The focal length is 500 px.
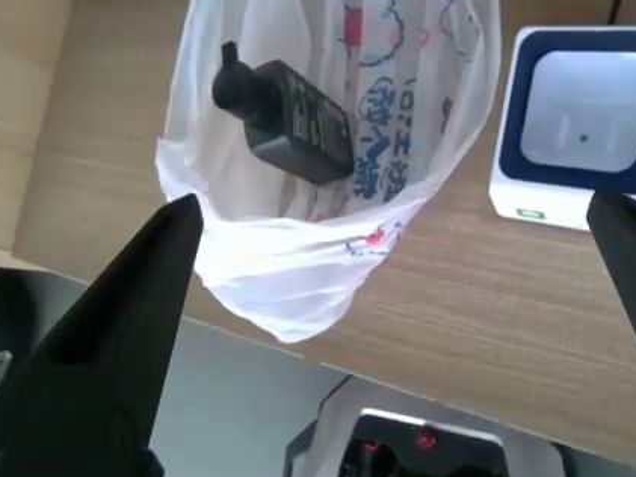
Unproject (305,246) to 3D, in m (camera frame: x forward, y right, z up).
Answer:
(0.328, -0.007, -0.005)

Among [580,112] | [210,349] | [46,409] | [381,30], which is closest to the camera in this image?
[46,409]

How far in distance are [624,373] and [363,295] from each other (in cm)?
18.8

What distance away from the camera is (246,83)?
0.307 meters

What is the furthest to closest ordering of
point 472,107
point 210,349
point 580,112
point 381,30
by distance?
1. point 210,349
2. point 381,30
3. point 472,107
4. point 580,112

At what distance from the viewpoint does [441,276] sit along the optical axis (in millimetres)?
365

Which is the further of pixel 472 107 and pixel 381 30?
pixel 381 30

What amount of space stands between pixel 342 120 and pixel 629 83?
210 millimetres

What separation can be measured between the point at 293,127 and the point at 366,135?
0.308 feet

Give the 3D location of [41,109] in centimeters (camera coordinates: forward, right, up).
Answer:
(62.8, -33.9, 15.9)

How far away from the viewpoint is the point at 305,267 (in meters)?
0.351

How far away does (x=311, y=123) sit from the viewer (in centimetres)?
35.6

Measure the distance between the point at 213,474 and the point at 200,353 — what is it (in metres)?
0.319

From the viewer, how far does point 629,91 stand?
262mm

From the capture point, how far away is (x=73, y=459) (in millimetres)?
67

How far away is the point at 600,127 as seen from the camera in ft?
0.883

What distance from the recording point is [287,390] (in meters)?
1.256

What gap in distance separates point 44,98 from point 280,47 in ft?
1.198

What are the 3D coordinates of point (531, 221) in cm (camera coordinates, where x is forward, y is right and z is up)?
(33.9, 15.1, 1.2)

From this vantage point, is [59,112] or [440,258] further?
[59,112]

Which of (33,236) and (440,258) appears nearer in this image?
(440,258)

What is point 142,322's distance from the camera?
90 mm

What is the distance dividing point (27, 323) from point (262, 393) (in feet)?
2.977
